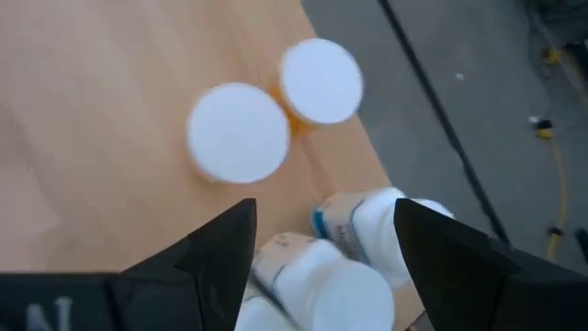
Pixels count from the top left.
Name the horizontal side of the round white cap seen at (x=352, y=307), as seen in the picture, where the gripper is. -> left
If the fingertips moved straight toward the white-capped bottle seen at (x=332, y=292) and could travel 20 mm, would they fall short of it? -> yep
